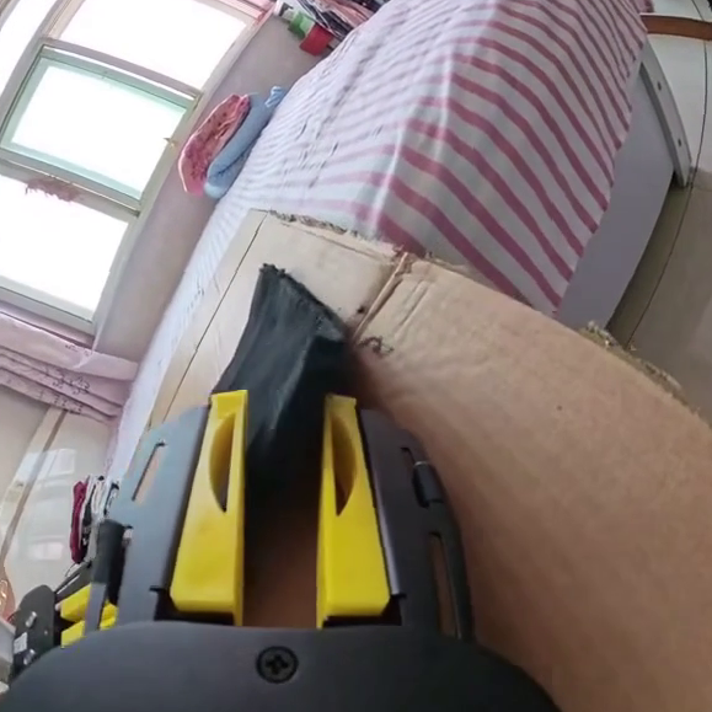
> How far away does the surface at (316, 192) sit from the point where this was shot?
59.8 centimetres
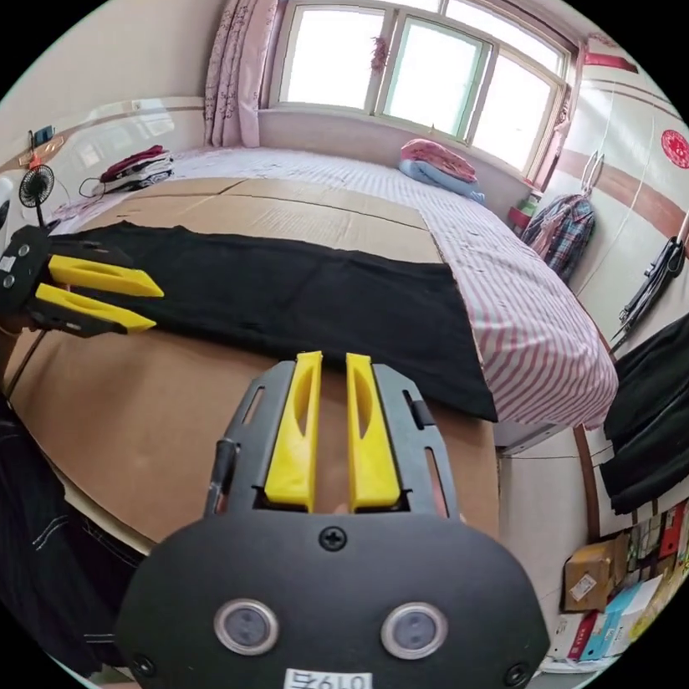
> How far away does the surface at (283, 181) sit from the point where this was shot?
89.2 centimetres
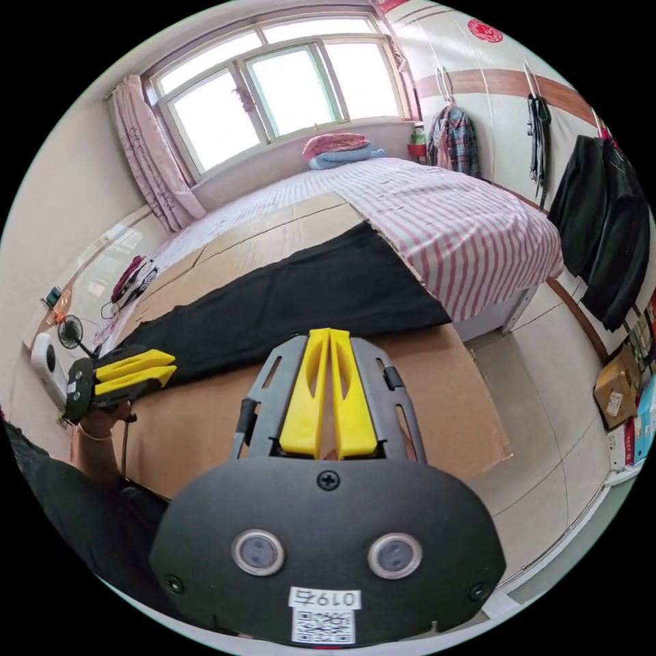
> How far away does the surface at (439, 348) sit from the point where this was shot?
24.5 centimetres
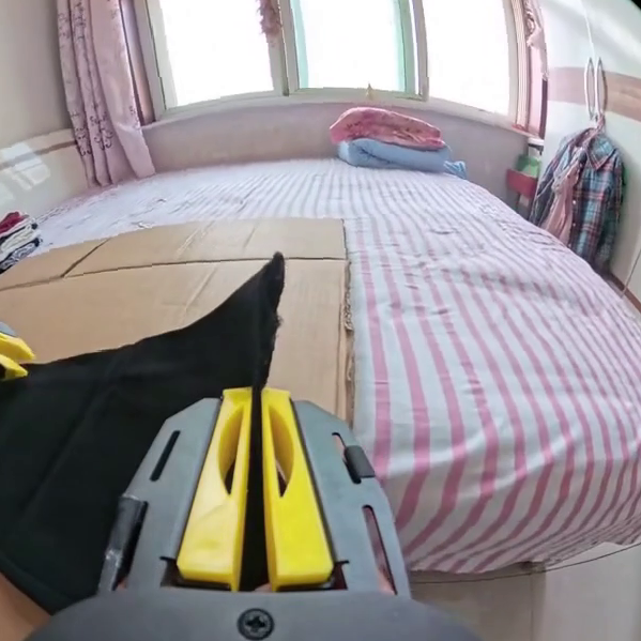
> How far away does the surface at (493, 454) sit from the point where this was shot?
30.1 centimetres
